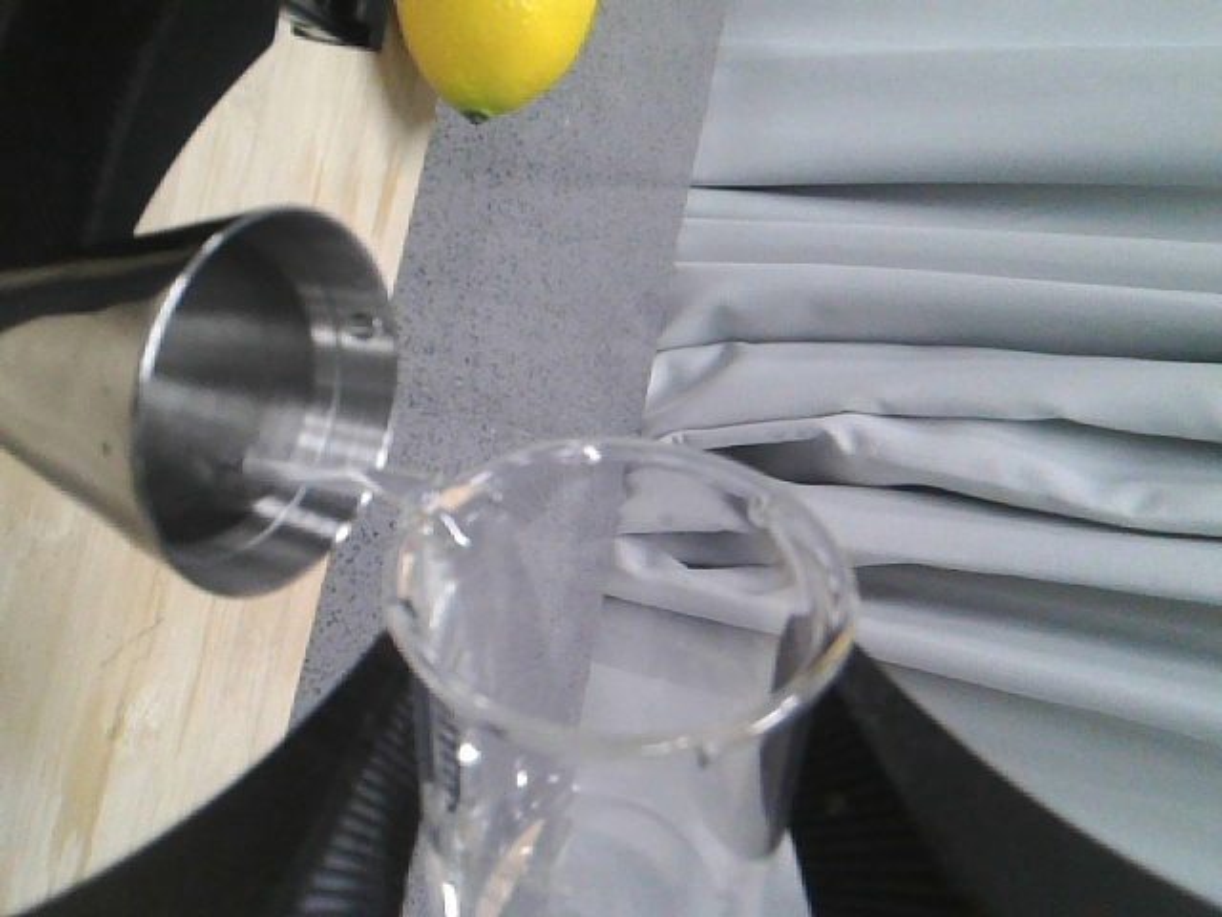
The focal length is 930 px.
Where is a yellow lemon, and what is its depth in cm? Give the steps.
Position in the image: (493, 48)
Endpoints: (413, 60), (575, 60)
Span in the image = 575 - 413 = 162 px
Actual span ≈ 5.1 cm
Distance = focal length * actual span / span in the image = 930 * 5.1 / 162 = 29.3 cm
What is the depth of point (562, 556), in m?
0.123
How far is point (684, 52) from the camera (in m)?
0.602
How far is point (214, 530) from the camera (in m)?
0.122
